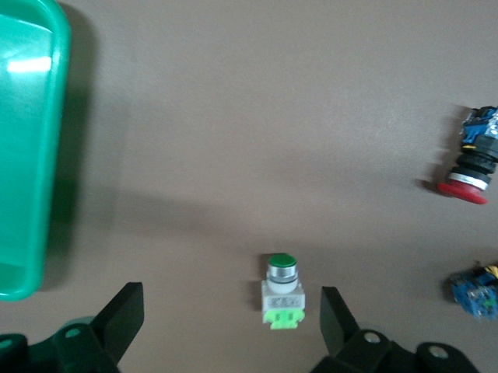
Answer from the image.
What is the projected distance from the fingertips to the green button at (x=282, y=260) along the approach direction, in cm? 10.7 cm
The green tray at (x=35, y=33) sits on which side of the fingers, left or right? left
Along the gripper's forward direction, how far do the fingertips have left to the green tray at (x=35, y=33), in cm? 8.5 cm
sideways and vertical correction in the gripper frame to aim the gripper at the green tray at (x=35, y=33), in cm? 15.9 cm to the left; 17.8 cm up
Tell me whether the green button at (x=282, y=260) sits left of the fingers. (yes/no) no
